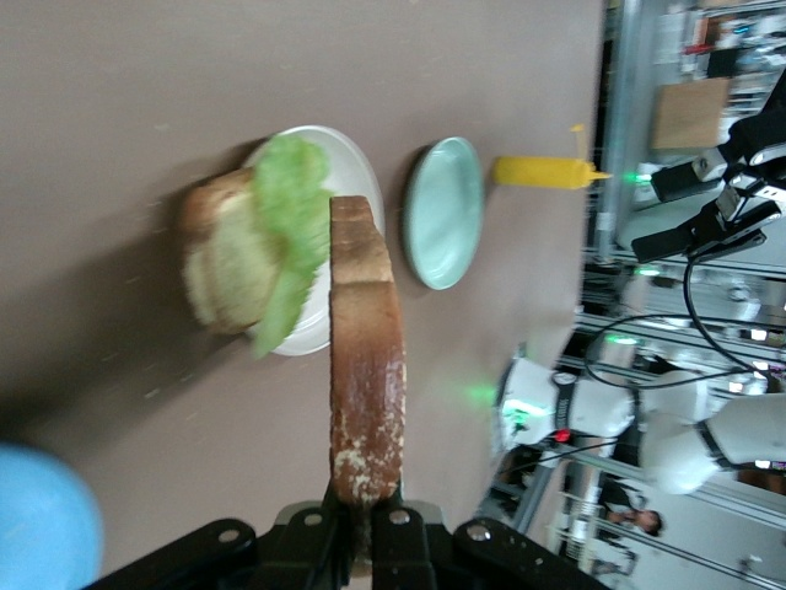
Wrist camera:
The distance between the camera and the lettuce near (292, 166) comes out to 34.7 centimeters.
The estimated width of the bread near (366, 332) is 1.7 centimeters.
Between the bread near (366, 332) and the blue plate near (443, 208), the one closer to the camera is the bread.
